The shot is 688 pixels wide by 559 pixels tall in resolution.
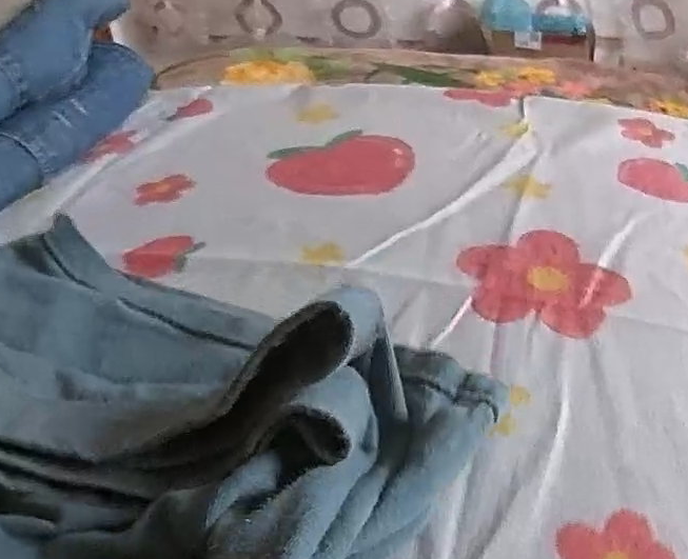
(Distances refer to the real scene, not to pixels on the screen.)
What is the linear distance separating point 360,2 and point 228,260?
1.93m

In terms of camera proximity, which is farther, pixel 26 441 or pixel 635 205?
pixel 635 205

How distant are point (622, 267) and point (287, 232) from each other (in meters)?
0.14

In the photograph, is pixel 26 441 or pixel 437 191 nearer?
pixel 26 441

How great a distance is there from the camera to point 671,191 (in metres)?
0.30

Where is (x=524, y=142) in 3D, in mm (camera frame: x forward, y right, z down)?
(352, 102, -79)

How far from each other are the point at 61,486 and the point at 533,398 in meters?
0.14

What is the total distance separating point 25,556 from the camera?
4.63 inches

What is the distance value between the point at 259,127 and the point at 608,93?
1.03 meters

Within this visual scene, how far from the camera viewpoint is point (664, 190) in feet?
1.00

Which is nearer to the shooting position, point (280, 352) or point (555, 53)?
point (280, 352)

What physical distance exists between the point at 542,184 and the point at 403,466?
0.689ft

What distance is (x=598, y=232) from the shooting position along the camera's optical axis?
0.896 ft

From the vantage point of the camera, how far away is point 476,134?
1.191ft

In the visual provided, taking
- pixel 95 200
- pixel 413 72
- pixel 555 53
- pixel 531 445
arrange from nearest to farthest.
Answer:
1. pixel 531 445
2. pixel 95 200
3. pixel 413 72
4. pixel 555 53

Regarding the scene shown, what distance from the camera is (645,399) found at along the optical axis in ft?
0.63

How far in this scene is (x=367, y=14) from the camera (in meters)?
2.00

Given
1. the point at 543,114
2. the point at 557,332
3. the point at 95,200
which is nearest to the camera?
the point at 557,332

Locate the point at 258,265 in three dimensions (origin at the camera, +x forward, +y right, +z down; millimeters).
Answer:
(270, -35, -6)

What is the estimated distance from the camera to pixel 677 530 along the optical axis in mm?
153

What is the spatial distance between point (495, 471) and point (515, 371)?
0.137 ft

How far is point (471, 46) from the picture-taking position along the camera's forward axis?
1969 millimetres

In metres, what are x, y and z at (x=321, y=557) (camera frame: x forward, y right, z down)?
(0.105, -0.003, 0.048)
